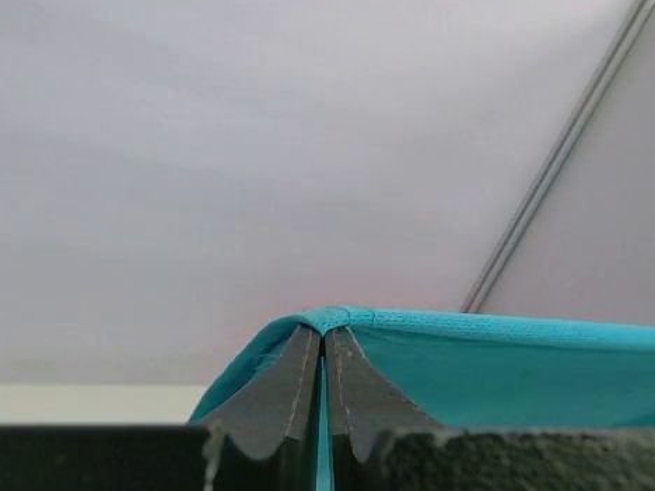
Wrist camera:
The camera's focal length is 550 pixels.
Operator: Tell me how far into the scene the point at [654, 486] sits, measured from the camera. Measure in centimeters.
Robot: 3 centimeters.
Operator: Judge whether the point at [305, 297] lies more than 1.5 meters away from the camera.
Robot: No.
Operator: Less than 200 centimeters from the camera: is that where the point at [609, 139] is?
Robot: Yes.
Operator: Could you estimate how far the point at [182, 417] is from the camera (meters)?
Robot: 0.90 meters.
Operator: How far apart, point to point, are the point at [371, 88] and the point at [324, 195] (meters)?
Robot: 0.18 meters.
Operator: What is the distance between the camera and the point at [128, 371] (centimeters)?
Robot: 92 centimeters.
